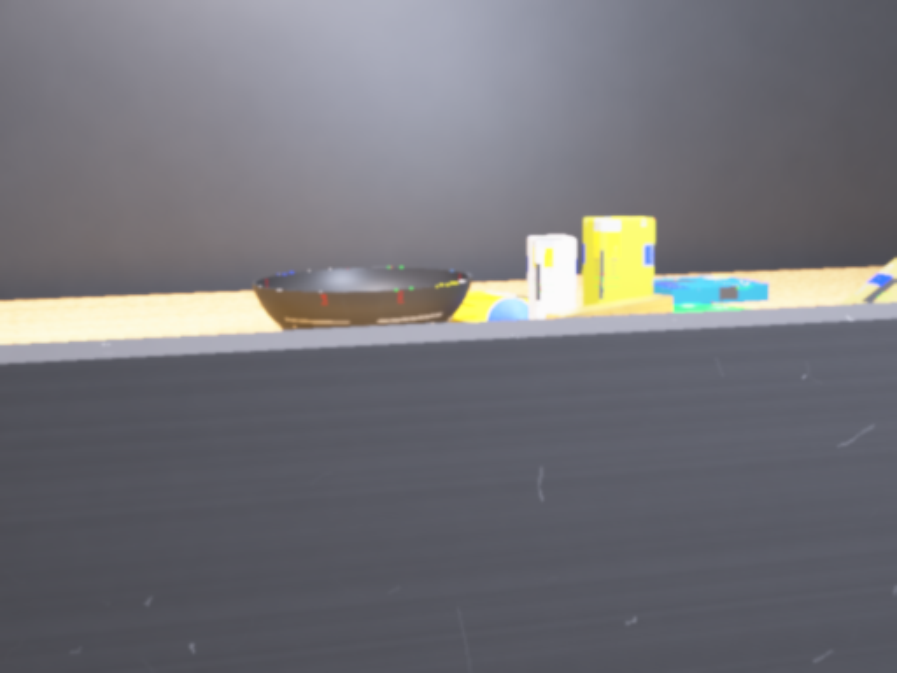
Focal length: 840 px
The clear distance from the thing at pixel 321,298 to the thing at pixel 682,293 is 0.281 m.
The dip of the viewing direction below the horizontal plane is 10 deg.
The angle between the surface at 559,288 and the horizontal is 90 deg.
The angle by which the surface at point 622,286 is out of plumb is 0 deg.
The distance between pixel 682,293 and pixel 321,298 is 0.447 m.
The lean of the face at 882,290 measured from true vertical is 53 deg.
